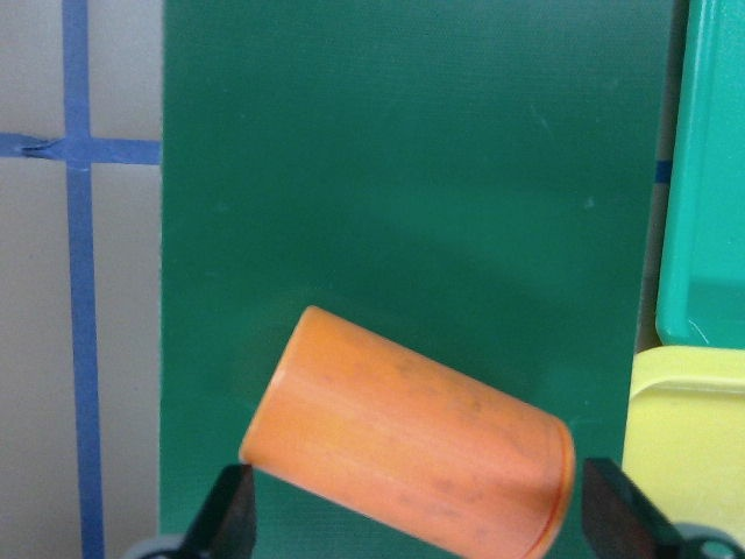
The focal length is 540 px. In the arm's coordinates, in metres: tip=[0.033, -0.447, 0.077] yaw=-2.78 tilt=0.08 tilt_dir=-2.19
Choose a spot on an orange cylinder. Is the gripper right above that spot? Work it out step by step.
Orange cylinder: pixel (363, 422)
Spot straight below the gripper: (414, 474)
Gap right in the image ~ -0.015 m
Gap up in the image ~ 0.024 m
Image right, in the arm's axes = (cos(yaw), sin(yaw)) = (cos(-2.78), sin(-2.78)) = (-0.935, -0.354)
Image up, in the arm's axes = (-sin(yaw), cos(yaw)) = (0.354, -0.935)
Move = gap right * image right + gap up * image up = -0.015 * (-0.935, -0.354) + 0.024 * (0.354, -0.935) = (0.023, -0.017) m
Goal = tip + move = (0.033, -0.447) + (0.023, -0.017) = (0.056, -0.464) m
Length of the move = sqrt(0.023**2 + (-0.017)**2) = 0.029 m
Lined up (within 0.02 m)? 0.029 >= 0.02, so no
